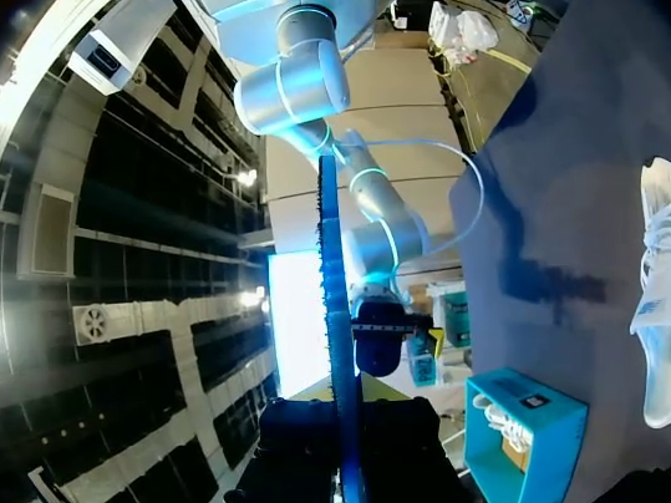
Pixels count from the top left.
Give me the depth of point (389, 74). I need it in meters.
2.24m
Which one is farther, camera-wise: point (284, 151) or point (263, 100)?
point (284, 151)
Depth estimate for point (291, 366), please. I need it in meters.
1.71m
